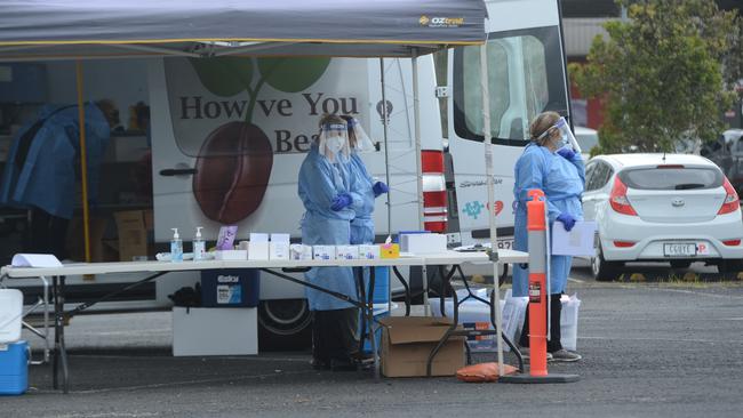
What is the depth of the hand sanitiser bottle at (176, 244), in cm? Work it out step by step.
Endpoints: (177, 228), (177, 261)
Actual size ≈ 21.3 cm
Size in the image = 261 - 228 = 33 px
Focal length ≈ 2930 px
Depth = focal length * actual size / size in the image = 2930 * 21.3 / 33 = 1891.2 cm
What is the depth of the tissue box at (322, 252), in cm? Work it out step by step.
Endpoints: (312, 253), (335, 252)
Actual size ≈ 14.6 cm
Size in the image = sqrt((335 - 312)^2 + (253 - 252)^2) = 23 px
Depth = focal length * actual size / size in the image = 2930 * 14.6 / 23 = 1859.9 cm
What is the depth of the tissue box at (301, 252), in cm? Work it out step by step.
Endpoints: (289, 252), (312, 252)
Actual size ≈ 14.2 cm
Size in the image = 312 - 289 = 23 px
Depth = focal length * actual size / size in the image = 2930 * 14.2 / 23 = 1809.0 cm
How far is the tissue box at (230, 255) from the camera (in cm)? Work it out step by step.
Endpoints: (213, 255), (247, 255)
Actual size ≈ 21.1 cm
Size in the image = 247 - 213 = 34 px
Depth = focal length * actual size / size in the image = 2930 * 21.1 / 34 = 1818.3 cm
